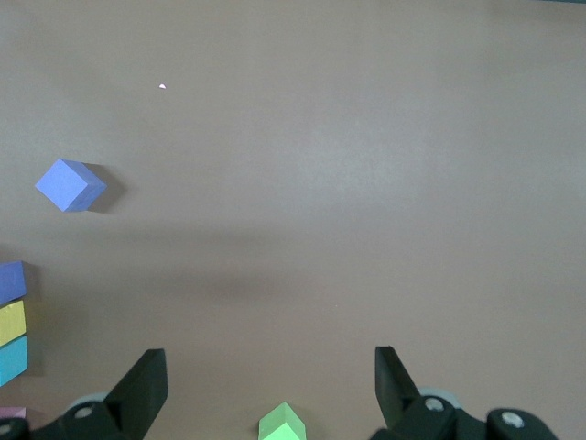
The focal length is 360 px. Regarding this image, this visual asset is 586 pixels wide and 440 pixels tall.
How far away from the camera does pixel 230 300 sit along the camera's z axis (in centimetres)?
62.8

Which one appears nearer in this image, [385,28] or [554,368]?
[385,28]

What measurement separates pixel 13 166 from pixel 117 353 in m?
0.37

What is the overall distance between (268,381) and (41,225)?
19.08 inches

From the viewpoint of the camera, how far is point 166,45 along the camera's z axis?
1.932 feet

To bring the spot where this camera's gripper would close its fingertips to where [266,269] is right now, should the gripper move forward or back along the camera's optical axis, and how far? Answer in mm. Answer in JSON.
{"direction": "forward", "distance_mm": 461}

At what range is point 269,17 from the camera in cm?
59.0

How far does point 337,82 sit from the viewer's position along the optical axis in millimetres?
601

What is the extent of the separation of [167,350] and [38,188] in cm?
34.0

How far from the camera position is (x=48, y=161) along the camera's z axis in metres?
0.60

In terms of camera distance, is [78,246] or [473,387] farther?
[473,387]

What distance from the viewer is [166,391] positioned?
0.491 ft

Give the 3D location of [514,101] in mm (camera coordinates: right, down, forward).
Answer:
(381, -209, 610)

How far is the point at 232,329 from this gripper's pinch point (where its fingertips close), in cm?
49.8

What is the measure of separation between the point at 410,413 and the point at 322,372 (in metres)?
0.59

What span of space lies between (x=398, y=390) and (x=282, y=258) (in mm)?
513

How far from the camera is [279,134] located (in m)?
0.61

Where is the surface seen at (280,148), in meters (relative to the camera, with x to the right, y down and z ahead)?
(-0.025, -0.126, 0.608)

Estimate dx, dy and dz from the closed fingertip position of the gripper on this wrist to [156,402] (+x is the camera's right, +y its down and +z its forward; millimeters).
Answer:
(-44, 11, -26)

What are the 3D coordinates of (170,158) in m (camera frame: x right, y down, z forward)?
(-0.213, -0.108, 0.605)

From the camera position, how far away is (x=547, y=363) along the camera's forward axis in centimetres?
65.3

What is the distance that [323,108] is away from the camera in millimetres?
604

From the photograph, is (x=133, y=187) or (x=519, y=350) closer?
(x=133, y=187)

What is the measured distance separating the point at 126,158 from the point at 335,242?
0.39 meters

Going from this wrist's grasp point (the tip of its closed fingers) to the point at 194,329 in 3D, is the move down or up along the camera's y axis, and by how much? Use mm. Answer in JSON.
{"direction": "down", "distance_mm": 133}
